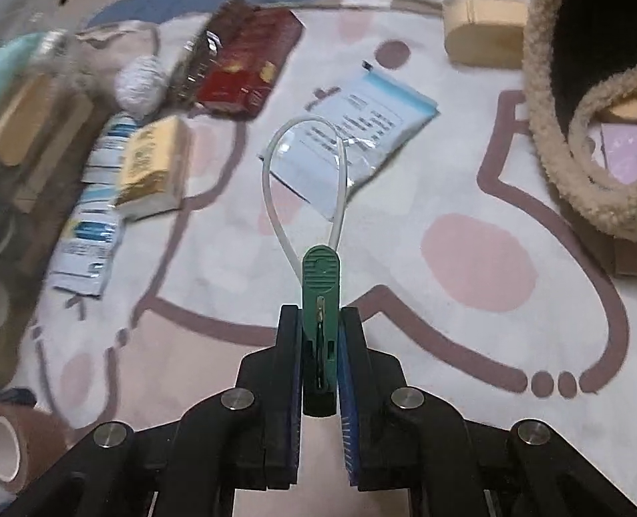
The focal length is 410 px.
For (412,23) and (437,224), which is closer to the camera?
(437,224)

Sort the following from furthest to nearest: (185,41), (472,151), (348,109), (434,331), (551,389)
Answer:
(185,41)
(348,109)
(472,151)
(434,331)
(551,389)

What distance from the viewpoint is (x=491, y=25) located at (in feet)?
0.652

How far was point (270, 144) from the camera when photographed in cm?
26.6

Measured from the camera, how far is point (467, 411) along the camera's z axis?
17.1 centimetres

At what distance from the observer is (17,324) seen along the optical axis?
0.295 metres

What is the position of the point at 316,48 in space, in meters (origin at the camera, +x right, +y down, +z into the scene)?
(-0.001, -0.157, 0.282)

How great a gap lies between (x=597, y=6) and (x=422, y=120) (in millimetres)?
127

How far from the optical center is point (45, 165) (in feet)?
0.957

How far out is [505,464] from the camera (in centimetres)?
6.6

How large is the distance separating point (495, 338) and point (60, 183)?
358mm

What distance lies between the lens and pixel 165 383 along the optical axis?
22.9 centimetres

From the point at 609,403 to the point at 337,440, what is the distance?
130 millimetres

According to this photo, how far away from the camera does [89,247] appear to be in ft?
0.969

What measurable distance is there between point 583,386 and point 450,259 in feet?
0.308

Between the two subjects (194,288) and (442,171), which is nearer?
(442,171)

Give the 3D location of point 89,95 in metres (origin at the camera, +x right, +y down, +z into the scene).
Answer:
(-0.216, -0.148, 0.321)

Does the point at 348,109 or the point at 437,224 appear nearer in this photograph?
the point at 437,224

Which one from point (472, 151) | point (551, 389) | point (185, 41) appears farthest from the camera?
point (185, 41)

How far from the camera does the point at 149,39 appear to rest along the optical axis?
369 millimetres

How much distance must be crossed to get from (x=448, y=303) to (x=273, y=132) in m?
0.166

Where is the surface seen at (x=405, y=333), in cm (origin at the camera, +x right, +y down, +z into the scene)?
(4.2, 3.7, 19.6)

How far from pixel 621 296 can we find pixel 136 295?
0.292 meters
